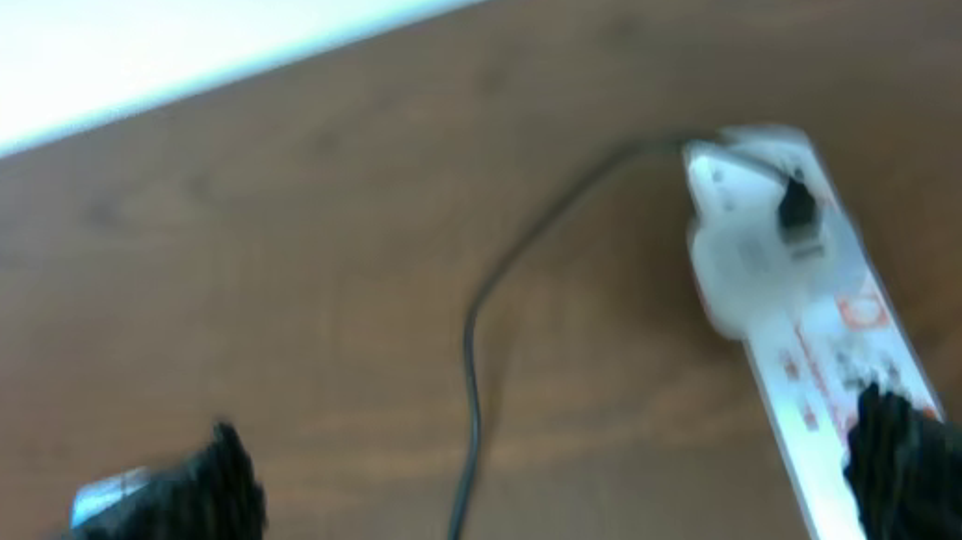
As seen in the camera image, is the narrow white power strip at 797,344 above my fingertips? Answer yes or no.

Yes.

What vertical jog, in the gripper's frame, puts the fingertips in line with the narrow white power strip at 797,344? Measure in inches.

The gripper should go 3.2 inches down.

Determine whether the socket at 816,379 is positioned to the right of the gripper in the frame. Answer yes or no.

yes

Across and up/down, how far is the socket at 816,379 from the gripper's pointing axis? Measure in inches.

Shift 4.9 inches right and 3.5 inches down.

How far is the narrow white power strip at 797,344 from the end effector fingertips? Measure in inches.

My estimate: 8.4 inches.

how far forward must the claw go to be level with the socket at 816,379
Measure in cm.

Still 14.3 centimetres.

